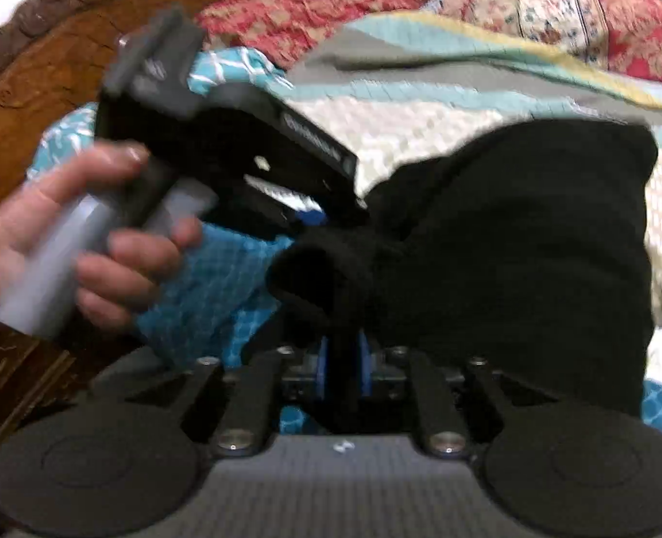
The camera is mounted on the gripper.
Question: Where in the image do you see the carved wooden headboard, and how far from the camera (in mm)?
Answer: (59, 51), 611 millimeters

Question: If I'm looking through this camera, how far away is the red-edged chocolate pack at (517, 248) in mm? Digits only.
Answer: Not in this picture

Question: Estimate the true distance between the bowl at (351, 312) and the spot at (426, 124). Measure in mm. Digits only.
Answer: Can't see any bowl

